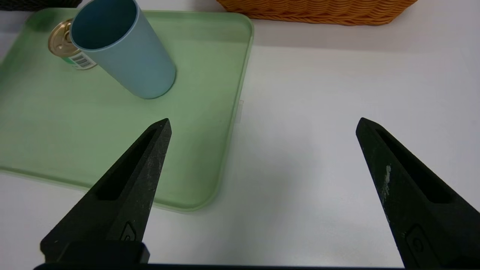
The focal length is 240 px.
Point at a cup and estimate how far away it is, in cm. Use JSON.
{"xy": [123, 56], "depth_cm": 23.5}
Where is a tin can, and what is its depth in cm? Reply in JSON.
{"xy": [65, 45], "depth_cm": 33.2}
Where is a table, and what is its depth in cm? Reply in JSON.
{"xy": [318, 123], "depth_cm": 27.5}
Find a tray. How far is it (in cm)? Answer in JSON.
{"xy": [202, 123], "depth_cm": 29.6}
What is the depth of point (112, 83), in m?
0.34
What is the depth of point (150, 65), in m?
0.27
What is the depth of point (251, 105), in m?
0.30
